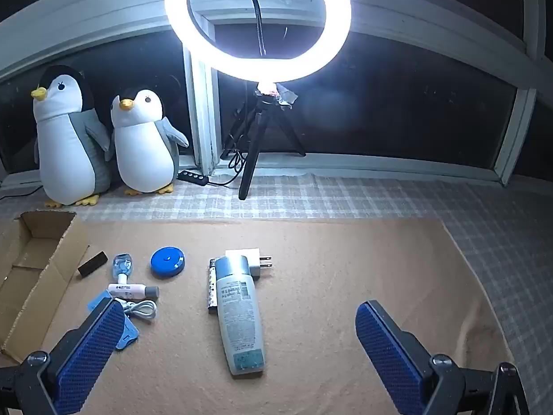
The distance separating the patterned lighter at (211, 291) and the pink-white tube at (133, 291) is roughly 10.5 centimetres.
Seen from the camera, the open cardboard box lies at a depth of 33.4 centimetres.
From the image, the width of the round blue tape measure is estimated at 5.2 centimetres.
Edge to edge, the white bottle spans 4.6 centimetres.
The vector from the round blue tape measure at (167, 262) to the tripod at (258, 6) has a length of 40.3 centimetres.
